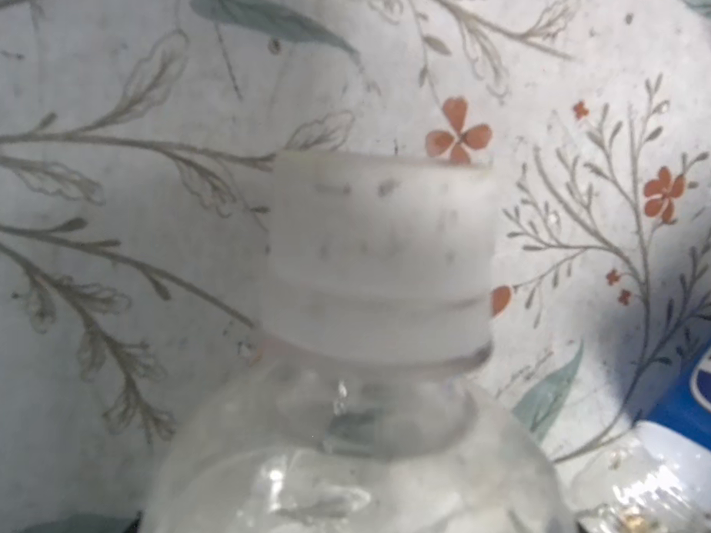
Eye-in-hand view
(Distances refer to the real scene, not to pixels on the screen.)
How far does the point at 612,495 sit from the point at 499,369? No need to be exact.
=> It comes to 5 cm.
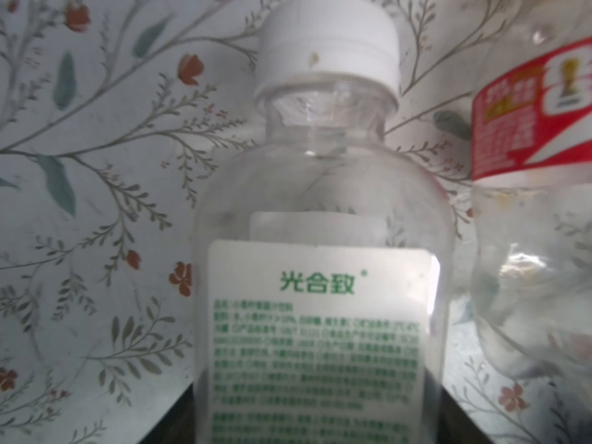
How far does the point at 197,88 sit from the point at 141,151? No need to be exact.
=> It comes to 4 cm.
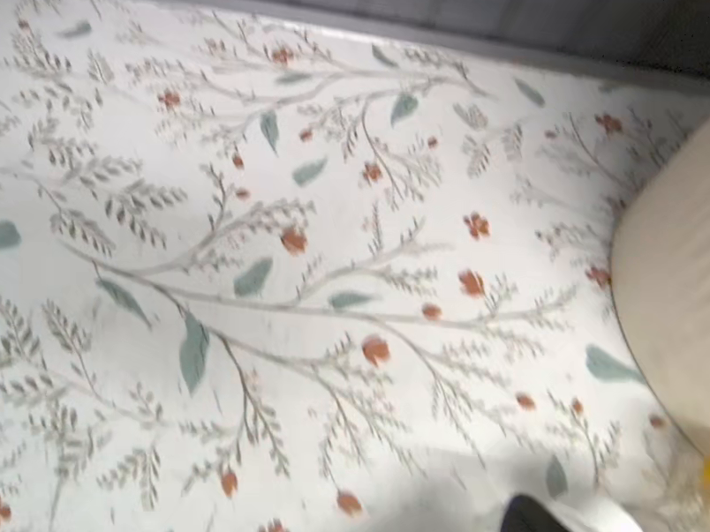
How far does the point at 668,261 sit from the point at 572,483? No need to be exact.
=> It comes to 12 cm.
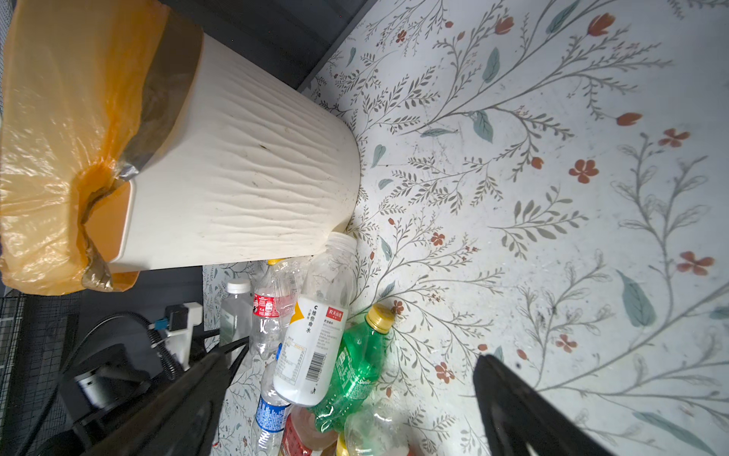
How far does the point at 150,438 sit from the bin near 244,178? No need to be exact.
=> It comes to 20 cm.
